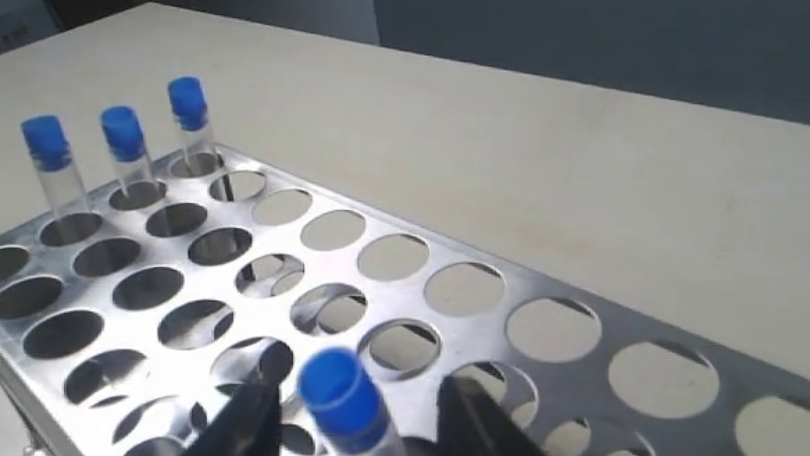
gripper translation to the blue-capped tube seen at (42,132) (cm; positive means left and down and forward): 10.1, -2.8, 11.9
